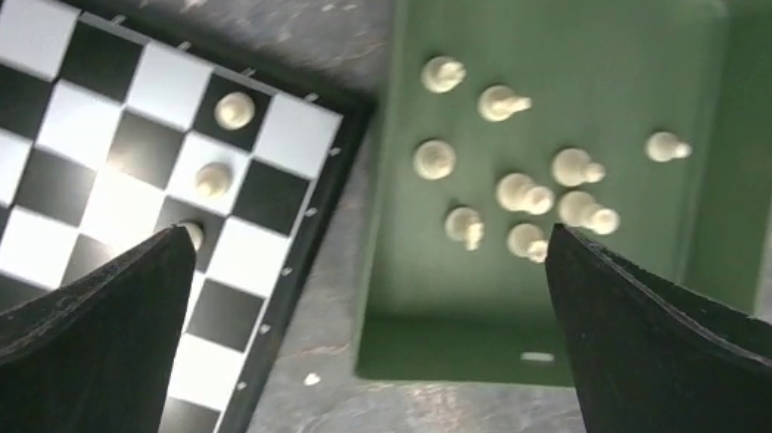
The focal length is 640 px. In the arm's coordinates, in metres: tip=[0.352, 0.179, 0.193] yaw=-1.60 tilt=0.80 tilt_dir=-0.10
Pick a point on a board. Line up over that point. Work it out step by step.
Board: pixel (34, 97)
Going straight down, the gripper lands at: (348, 177)
Error right in the picture ≈ -0.144 m
Error up in the picture ≈ 0.040 m
Picture right, in the arm's axes = (cos(yaw), sin(yaw)) = (cos(-1.60), sin(-1.60)) = (-0.029, -1.000)
Picture up, in the arm's axes = (-sin(yaw), cos(yaw)) = (1.000, -0.029)
Move = error right × picture right + error up × picture up = -0.144 × (-0.029, -1.000) + 0.040 × (1.000, -0.029) = (0.044, 0.143) m
Goal = tip + move = (0.352, 0.179) + (0.044, 0.143) = (0.396, 0.322) m
Length of the move = √(0.044² + 0.143²) = 0.150 m
Lined up before the move (within 0.02 m)? 0.150 ≥ 0.02, so no
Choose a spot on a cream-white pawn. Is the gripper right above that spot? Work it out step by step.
Cream-white pawn: pixel (525, 196)
Going straight down, the gripper lands at: (348, 177)
Error right in the picture ≈ 0.090 m
Error up in the picture ≈ -0.011 m
Picture right, in the arm's axes = (cos(yaw), sin(yaw)) = (cos(-1.60), sin(-1.60)) = (-0.029, -1.000)
Picture up, in the arm's axes = (-sin(yaw), cos(yaw)) = (1.000, -0.029)
Move = error right × picture right + error up × picture up = 0.090 × (-0.029, -1.000) + (-0.011) × (1.000, -0.029) = (-0.014, -0.090) m
Goal = tip + move = (0.352, 0.179) + (-0.014, -0.090) = (0.338, 0.089) m
Length of the move = √((-0.014)² + (-0.090)²) = 0.091 m
Lined up (within 0.02 m)? 0.091 ≥ 0.02, so no
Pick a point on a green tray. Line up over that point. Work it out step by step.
Green tray: pixel (647, 39)
Going straight down, the gripper lands at: (348, 177)
Error right in the picture ≈ 0.157 m
Error up in the picture ≈ 0.069 m
Picture right, in the arm's axes = (cos(yaw), sin(yaw)) = (cos(-1.60), sin(-1.60)) = (-0.029, -1.000)
Picture up, in the arm's axes = (-sin(yaw), cos(yaw)) = (1.000, -0.029)
Move = error right × picture right + error up × picture up = 0.157 × (-0.029, -1.000) + 0.069 × (1.000, -0.029) = (0.064, -0.159) m
Goal = tip + move = (0.352, 0.179) + (0.064, -0.159) = (0.416, 0.020) m
Length of the move = √(0.064² + (-0.159)²) = 0.171 m
Lined up before the move (within 0.02 m)? 0.171 ≥ 0.02, so no
